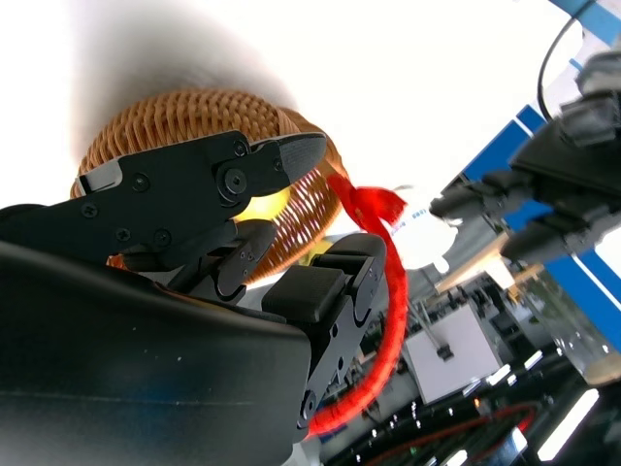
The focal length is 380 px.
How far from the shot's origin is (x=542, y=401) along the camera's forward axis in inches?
120.35

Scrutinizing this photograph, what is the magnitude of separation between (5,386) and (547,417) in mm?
3605

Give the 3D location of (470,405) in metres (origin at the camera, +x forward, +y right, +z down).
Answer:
(3.480, 1.439, 1.555)

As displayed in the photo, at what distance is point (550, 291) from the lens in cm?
111.1

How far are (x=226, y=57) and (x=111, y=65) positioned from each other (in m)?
0.074

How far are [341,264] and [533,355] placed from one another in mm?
4318

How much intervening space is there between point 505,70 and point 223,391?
51.4 cm

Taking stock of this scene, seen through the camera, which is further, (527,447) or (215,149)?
(527,447)

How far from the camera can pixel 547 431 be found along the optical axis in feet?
8.970

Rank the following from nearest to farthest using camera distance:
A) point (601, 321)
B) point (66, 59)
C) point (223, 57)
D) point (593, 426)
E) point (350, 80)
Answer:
point (66, 59) < point (223, 57) < point (350, 80) < point (601, 321) < point (593, 426)

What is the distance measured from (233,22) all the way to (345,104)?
0.511 ft

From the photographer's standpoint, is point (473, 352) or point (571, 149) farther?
point (473, 352)

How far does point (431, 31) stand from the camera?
0.341 meters

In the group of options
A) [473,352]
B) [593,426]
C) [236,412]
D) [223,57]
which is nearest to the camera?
[236,412]

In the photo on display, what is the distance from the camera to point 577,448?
98.14 inches

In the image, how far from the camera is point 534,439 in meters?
2.721

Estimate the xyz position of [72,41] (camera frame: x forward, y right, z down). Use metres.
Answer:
(0.203, -0.130, -0.105)

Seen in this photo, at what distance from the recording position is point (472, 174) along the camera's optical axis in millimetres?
1063

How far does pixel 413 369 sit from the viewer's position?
1.326m

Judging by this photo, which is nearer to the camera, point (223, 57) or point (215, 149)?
point (215, 149)

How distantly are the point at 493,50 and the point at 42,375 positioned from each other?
48.3 cm

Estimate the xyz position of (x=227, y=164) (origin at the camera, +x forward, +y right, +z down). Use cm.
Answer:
(8.9, -2.0, -1.7)

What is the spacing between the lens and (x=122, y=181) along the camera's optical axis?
0.072m
